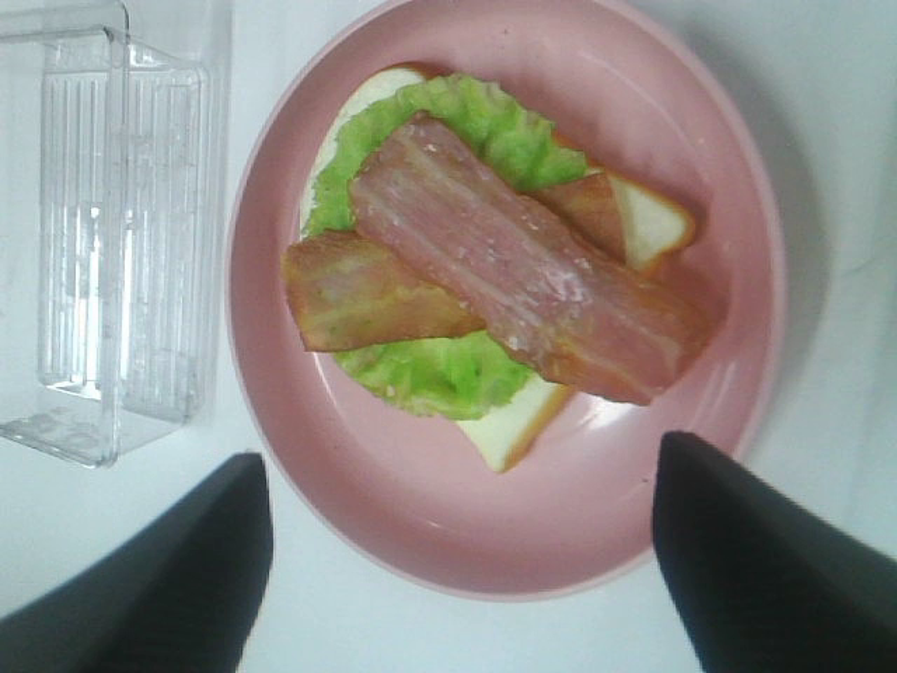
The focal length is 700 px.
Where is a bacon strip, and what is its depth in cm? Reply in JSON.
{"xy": [606, 332], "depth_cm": 21.1}
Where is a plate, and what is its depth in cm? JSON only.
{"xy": [400, 484], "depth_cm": 28.0}
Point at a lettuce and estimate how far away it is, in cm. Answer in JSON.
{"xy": [463, 377], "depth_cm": 24.1}
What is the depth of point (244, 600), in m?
0.107
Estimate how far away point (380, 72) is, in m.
0.251
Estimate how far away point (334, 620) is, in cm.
31.1
